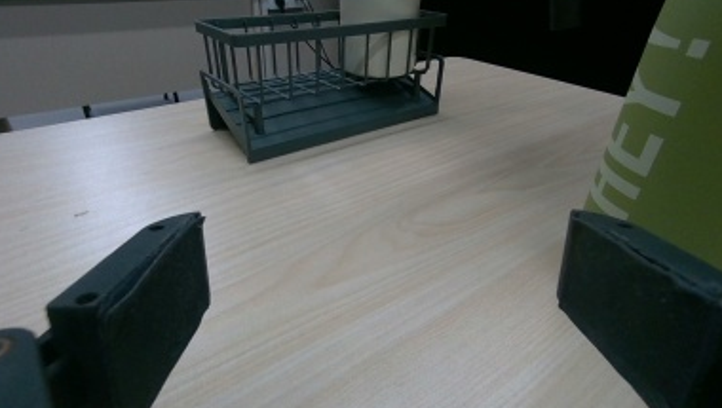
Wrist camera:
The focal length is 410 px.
The offset in depth of the spot at pixel (x=295, y=4) relative to the spot at pixel (x=686, y=205) is 1.468 m.
The spot at pixel (x=295, y=4) and the bottle at (x=679, y=114) sit about 1.704 m from each other.
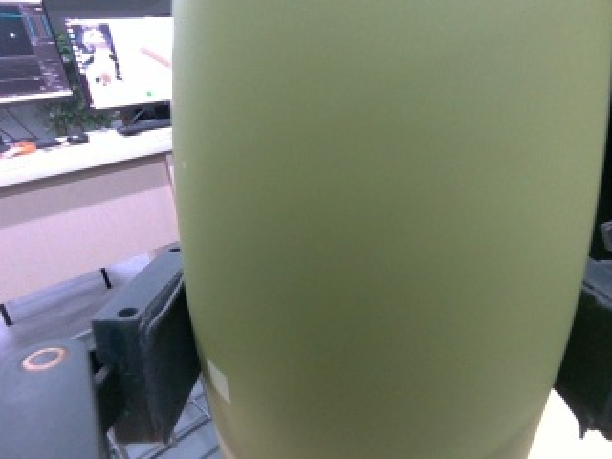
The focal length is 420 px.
The offset in depth of the spot at pixel (x=159, y=85) relative to the spot at pixel (x=0, y=213) is 0.502 m.
The spot at pixel (x=73, y=312) and the green bottle at (x=387, y=230) sit about 2.187 m from each other.
